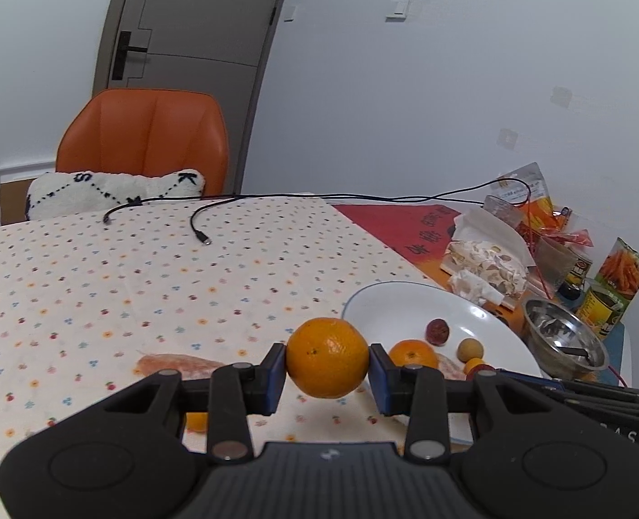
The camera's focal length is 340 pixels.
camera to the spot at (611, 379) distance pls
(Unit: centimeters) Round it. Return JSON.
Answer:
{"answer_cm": 34}
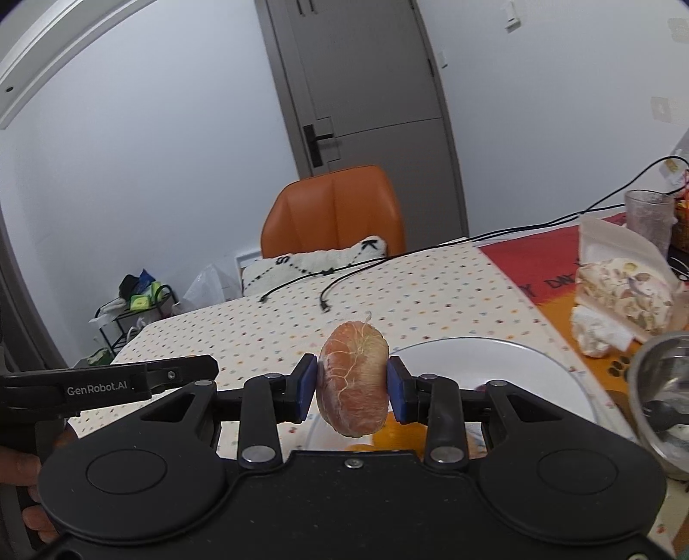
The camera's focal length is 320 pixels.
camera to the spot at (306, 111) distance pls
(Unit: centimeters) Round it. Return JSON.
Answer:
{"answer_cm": 151}
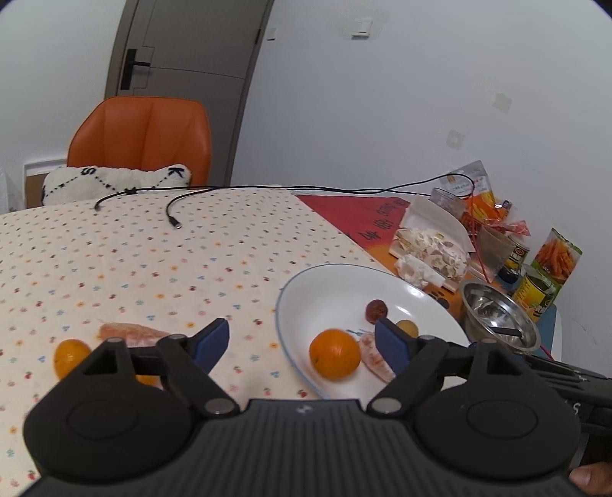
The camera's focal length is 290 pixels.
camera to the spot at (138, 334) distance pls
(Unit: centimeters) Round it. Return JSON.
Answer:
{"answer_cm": 19}
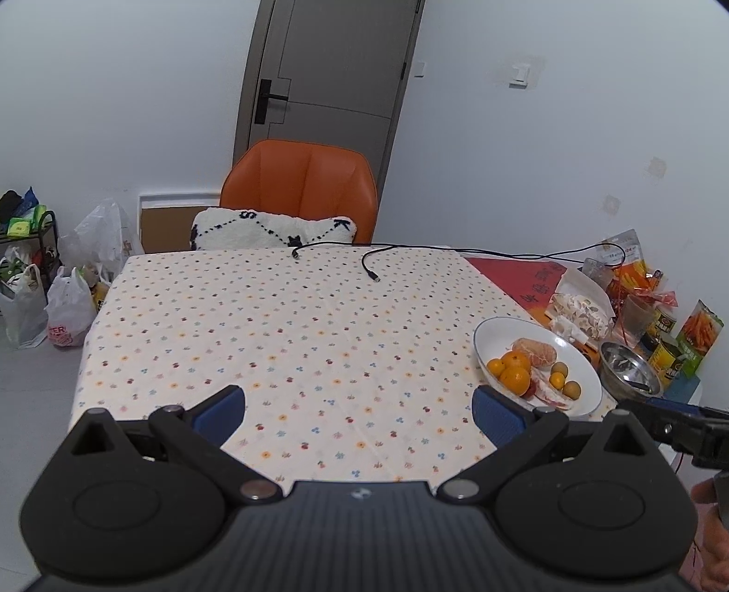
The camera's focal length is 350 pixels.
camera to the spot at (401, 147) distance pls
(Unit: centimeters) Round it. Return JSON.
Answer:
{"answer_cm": 180}
